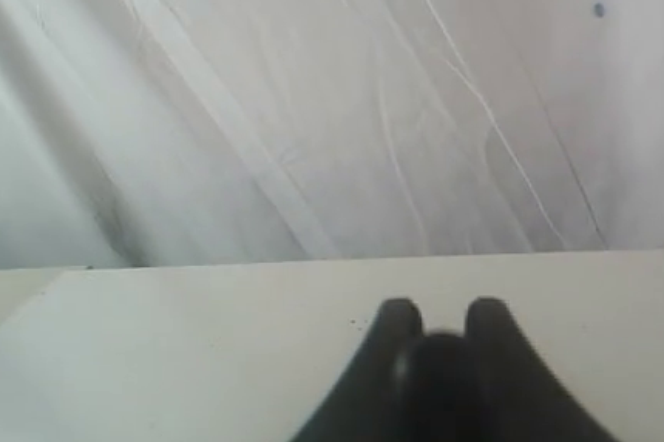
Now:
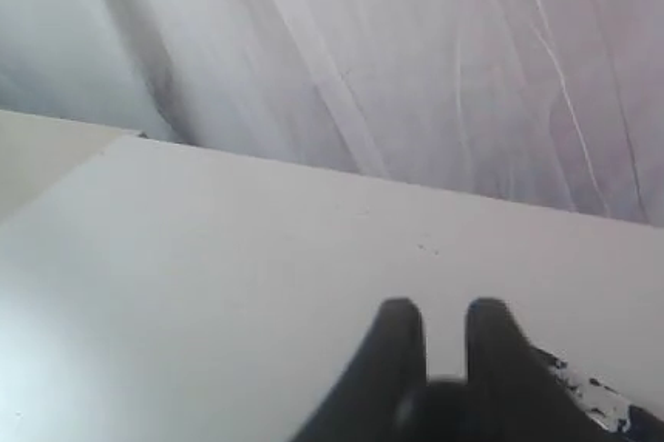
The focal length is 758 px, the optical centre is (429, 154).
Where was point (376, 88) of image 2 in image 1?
[312, 167]
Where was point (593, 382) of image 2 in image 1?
hidden
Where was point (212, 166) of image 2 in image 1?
[160, 285]
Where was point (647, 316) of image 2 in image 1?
[613, 342]
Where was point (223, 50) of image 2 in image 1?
[159, 161]
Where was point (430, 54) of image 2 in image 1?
[356, 117]
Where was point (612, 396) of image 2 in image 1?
hidden
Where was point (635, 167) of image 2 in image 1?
[584, 194]
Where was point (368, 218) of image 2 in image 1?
[316, 303]
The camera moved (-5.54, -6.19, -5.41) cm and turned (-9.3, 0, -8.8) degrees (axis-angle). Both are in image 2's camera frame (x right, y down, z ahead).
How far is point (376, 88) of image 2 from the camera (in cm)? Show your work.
Match in image 1: (312, 167)
Lens distortion: small
With the camera's turn undone = (312, 167) rotated by (9.3, 0, 8.8) degrees = (319, 25)
Parallax in y = 25 - 88 = -63 px
Pixels from centre = 25 - 154 = -129 px
Depth = (focal length * move down - pixels from centre * move ahead) / parallax = (758 * (-6.19) - (-129) * (-5.41)) / (-63) = (-4692.02 - 697.89) / (-63) = -5389.91 / (-63) = 85.6 cm
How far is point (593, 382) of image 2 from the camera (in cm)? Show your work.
Match in image 1: hidden, so can't triangulate
Estimated depth ~ 50.8 cm
